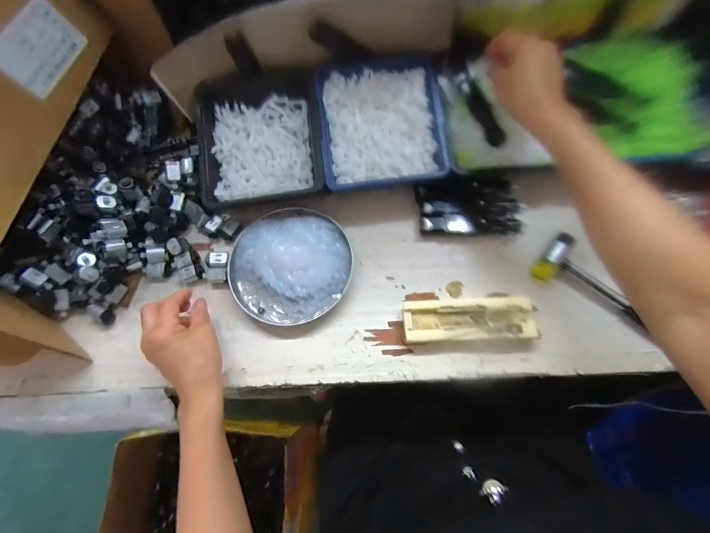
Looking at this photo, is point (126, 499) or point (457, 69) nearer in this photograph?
point (457, 69)

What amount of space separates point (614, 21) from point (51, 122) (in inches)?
24.87

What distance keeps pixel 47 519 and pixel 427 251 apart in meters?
1.410

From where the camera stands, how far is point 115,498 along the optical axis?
601 millimetres

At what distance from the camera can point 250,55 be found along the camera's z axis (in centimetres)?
44.2

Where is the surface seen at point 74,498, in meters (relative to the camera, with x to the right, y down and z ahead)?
(-0.859, 0.710, 1.104)

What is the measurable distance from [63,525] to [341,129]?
1435 millimetres

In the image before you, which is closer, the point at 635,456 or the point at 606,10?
the point at 606,10

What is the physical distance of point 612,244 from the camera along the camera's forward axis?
0.305 meters

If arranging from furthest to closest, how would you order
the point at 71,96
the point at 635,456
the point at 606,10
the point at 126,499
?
the point at 635,456 → the point at 126,499 → the point at 606,10 → the point at 71,96

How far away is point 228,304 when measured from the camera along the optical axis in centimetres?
42.8

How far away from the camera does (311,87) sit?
0.446 m

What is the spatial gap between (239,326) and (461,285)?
265 millimetres

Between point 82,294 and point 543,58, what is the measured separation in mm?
554

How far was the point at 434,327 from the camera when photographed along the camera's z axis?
397 mm

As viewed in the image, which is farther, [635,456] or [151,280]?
[635,456]

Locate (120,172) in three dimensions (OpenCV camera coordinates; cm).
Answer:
(-29.7, -11.9, 45.6)

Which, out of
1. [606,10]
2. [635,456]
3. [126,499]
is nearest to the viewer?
[606,10]

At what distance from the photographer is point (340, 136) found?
1.454ft

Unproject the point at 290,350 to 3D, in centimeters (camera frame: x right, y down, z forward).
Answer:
(-7.4, 9.6, 41.2)

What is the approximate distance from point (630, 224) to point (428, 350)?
8.68 inches

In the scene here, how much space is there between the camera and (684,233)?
26.9cm

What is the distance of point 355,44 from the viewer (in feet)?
1.431
